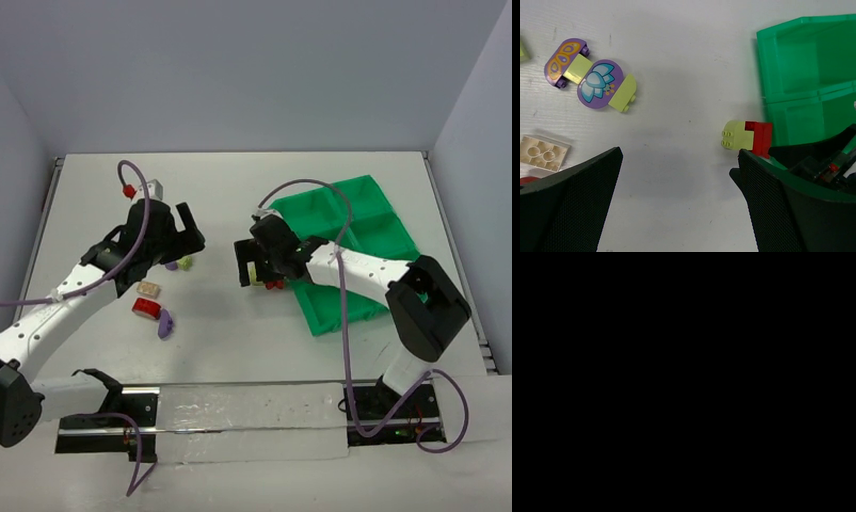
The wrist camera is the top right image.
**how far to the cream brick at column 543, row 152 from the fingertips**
About 18.4 cm

